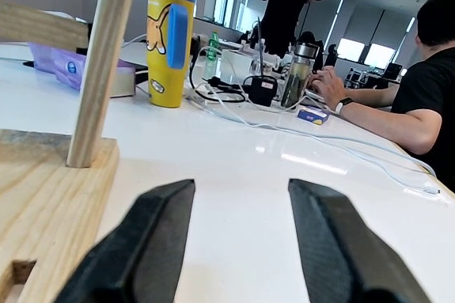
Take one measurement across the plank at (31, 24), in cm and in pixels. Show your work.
True size ≈ 2.4 cm
Edges: (29, 41), (34, 9)
Size in the image = sqrt((34 - 29)^2 + (41 - 9)^2) = 32 px
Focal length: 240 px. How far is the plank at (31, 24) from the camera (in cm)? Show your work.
Depth = focal length * true size / size in the image = 240 * 2.4 / 32 = 18.0 cm
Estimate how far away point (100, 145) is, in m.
0.263
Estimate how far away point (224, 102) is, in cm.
65.9
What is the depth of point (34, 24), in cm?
18.2
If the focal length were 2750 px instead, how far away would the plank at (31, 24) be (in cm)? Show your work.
Depth = focal length * true size / size in the image = 2750 * 2.4 / 32 = 206.2 cm
